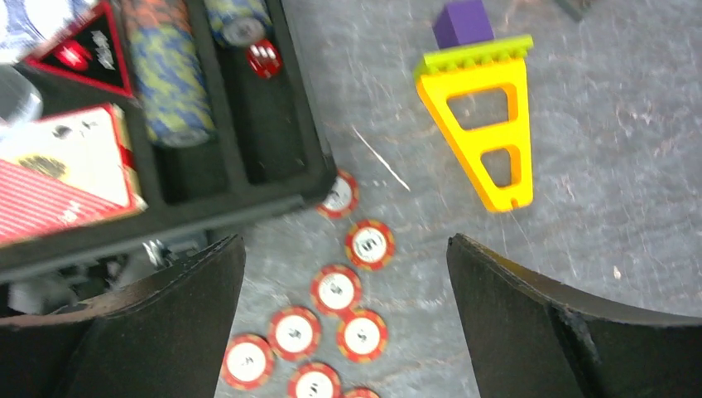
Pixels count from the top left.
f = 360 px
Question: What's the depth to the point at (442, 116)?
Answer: About 29.1 cm from the camera.

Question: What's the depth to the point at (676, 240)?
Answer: About 32.4 cm from the camera.

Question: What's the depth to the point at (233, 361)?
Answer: About 26.3 cm from the camera.

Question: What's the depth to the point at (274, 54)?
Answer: About 24.5 cm from the camera.

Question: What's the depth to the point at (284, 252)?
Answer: About 27.9 cm from the camera.

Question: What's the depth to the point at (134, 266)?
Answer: About 23.9 cm from the camera.

